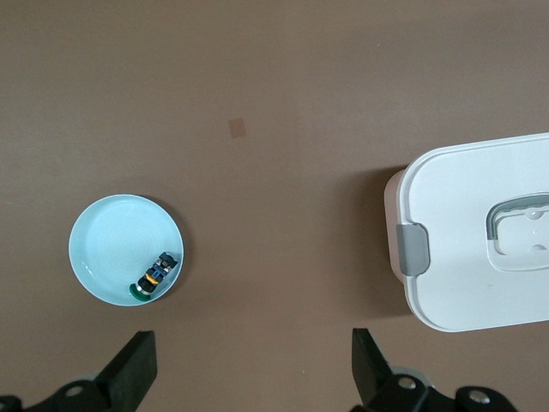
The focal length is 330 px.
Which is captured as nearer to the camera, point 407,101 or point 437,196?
point 437,196

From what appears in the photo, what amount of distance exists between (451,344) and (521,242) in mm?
263

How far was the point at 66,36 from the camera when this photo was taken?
0.527m

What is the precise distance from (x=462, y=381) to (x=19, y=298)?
2.585ft

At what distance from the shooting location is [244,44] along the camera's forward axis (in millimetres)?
535

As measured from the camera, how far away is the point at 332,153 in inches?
21.74

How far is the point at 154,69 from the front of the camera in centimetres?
53.4

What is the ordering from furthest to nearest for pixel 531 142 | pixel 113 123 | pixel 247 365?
pixel 247 365, pixel 113 123, pixel 531 142

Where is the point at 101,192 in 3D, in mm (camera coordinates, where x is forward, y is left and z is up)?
(549, 292, 28)

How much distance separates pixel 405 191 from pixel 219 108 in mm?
319

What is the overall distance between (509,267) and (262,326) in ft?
1.243

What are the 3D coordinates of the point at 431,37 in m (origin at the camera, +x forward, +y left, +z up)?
(0.540, -0.254, 0.283)

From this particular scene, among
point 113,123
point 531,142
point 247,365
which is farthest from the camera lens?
point 247,365

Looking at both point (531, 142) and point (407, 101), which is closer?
point (531, 142)

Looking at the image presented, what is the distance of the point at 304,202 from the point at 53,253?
43.1 cm

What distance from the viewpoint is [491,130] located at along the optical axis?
1.821 feet

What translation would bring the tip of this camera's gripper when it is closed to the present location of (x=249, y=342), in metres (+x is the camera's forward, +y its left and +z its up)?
(0.412, 0.038, -0.168)

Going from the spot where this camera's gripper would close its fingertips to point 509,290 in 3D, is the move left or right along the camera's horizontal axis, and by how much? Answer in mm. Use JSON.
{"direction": "right", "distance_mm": 303}

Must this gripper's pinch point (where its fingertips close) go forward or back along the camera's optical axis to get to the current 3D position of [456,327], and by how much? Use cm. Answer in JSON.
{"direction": "forward", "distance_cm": 25.4}

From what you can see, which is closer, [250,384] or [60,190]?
[60,190]

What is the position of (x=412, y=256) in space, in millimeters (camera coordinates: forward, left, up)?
(409, -166, -57)

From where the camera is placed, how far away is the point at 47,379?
0.573 m

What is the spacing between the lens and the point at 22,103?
53.4 cm

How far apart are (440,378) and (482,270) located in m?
0.288

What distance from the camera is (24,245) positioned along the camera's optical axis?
1.816ft

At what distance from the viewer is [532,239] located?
41.1cm

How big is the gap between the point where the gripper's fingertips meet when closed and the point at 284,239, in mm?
399
